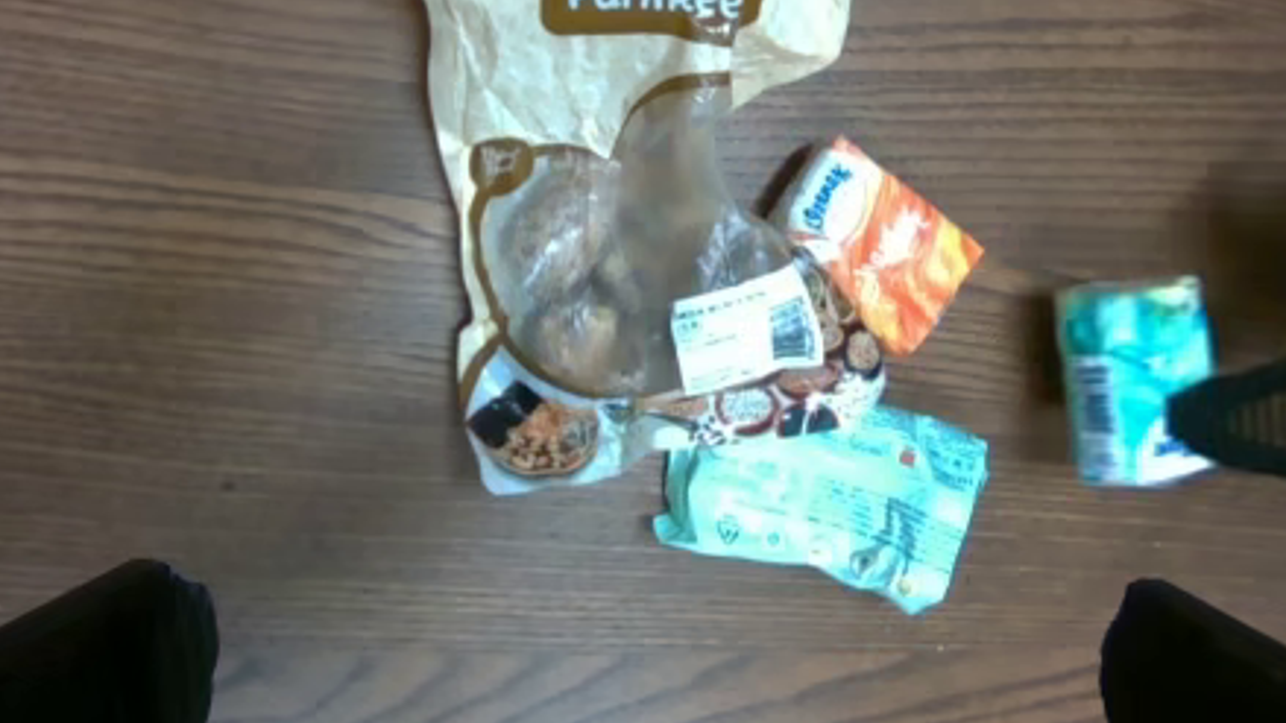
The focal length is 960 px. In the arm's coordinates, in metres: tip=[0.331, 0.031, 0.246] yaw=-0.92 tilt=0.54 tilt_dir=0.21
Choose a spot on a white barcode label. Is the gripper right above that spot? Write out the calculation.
White barcode label: at (745, 329)
Going straight down, the gripper lands at: (470, 400)
Gap right in the image ≈ 0.085 m
Gap up in the image ≈ 0.026 m
Image right, in the arm's axes = (cos(yaw), sin(yaw)) = (cos(-0.92), sin(-0.92)) = (0.606, -0.796)
Image up, in the arm's axes = (-sin(yaw), cos(yaw)) = (0.796, 0.606)
Move = gap right × image right + gap up × image up = 0.085 × (0.606, -0.796) + 0.026 × (0.796, 0.606) = (0.072, -0.052) m
Target = tip + move = (0.331, 0.031) + (0.072, -0.052) = (0.403, -0.021) m
Length of the move = √(0.072² + (-0.052)²) = 0.089 m
Lined up (within 0.02 m)? 0.089 ≥ 0.02, so no
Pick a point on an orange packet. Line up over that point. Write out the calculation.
Orange packet: at (894, 253)
Going straight down, the gripper lands at: (470, 400)
Gap right in the image ≈ 0.153 m
Gap up in the image ≈ 0.053 m
Image right, in the arm's axes = (cos(yaw), sin(yaw)) = (cos(-0.92), sin(-0.92)) = (0.606, -0.796)
Image up, in the arm's axes = (-sin(yaw), cos(yaw)) = (0.796, 0.606)
Move = gap right × image right + gap up × image up = 0.153 × (0.606, -0.796) + 0.053 × (0.796, 0.606) = (0.135, -0.090) m
Target = tip + move = (0.331, 0.031) + (0.135, -0.090) = (0.466, -0.059) m
Length of the move = √(0.135² + (-0.090)²) = 0.162 m
Already lined up (within 0.02 m)? 0.162 ≥ 0.02, so no
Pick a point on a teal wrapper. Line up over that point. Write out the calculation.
Teal wrapper: at (1135, 329)
Going straight down, the gripper lands at: (470, 400)
Gap right in the image ≈ 0.239 m
Gap up in the image ≈ 0.027 m
Image right, in the arm's axes = (cos(yaw), sin(yaw)) = (cos(-0.92), sin(-0.92)) = (0.606, -0.796)
Image up, in the arm's axes = (-sin(yaw), cos(yaw)) = (0.796, 0.606)
Move = gap right × image right + gap up × image up = 0.239 × (0.606, -0.796) + 0.027 × (0.796, 0.606) = (0.166, -0.174) m
Target = tip + move = (0.331, 0.031) + (0.166, -0.174) = (0.497, -0.143) m
Length of the move = √(0.166² + (-0.174)²) = 0.240 m
Already lined up (within 0.02 m)? 0.240 ≥ 0.02, so no
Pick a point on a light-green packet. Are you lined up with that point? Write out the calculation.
Light-green packet: at (842, 502)
Going straight down, the gripper lands at: (470, 400)
Gap right in the image ≈ 0.133 m
Gap up in the image ≈ -0.037 m
Image right, in the arm's axes = (cos(yaw), sin(yaw)) = (cos(-0.92), sin(-0.92)) = (0.606, -0.796)
Image up, in the arm's axes = (-sin(yaw), cos(yaw)) = (0.796, 0.606)
Move = gap right × image right + gap up × image up = 0.133 × (0.606, -0.796) + (-0.037) × (0.796, 0.606) = (0.051, -0.128) m
Target = tip + move = (0.331, 0.031) + (0.051, -0.128) = (0.382, -0.097) m
Length of the move = √(0.051² + (-0.128)²) = 0.138 m
Lined up (within 0.02 m)? 0.138 ≥ 0.02, so no
